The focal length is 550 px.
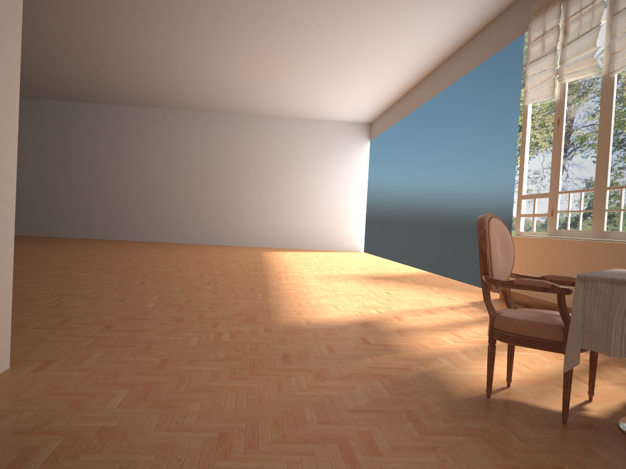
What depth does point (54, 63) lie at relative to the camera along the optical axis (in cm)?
1210

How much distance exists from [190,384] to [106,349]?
88cm

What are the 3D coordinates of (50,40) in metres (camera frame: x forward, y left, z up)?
(10.42, 4.95, 3.66)

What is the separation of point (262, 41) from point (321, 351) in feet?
25.0

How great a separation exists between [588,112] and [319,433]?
481cm

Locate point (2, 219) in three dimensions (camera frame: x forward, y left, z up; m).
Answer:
(2.67, 1.51, 0.07)

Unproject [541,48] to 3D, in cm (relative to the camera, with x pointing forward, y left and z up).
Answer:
(650, -268, 218)

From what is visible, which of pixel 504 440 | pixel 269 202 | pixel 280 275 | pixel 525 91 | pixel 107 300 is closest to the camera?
pixel 504 440

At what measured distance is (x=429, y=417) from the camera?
7.96 ft

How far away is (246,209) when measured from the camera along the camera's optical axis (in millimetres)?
16801

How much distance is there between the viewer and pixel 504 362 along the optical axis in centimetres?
353

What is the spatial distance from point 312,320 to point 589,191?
3.07 meters

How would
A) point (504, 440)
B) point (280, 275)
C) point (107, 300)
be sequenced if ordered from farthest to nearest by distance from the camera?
point (280, 275) > point (107, 300) > point (504, 440)

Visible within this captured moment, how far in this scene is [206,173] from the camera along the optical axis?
16653 millimetres

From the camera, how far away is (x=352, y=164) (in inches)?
673

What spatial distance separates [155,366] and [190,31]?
7847 mm

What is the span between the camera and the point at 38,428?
6.79 ft

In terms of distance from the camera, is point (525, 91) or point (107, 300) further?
point (525, 91)

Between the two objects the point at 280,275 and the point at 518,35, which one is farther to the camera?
the point at 280,275

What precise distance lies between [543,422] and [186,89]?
42.5 feet

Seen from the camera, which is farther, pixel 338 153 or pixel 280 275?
pixel 338 153

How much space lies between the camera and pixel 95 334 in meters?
3.71

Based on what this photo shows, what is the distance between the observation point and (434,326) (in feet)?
15.4
